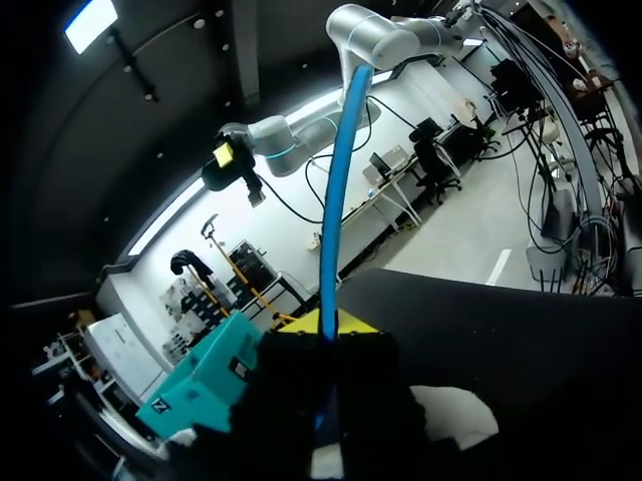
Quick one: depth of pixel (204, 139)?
2.62m
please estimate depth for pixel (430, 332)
0.24m
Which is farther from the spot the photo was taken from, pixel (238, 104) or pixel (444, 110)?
Pixel (444, 110)
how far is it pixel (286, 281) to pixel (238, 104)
2.87m
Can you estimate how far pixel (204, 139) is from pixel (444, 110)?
4.94m
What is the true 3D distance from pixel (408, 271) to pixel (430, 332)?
1.91m
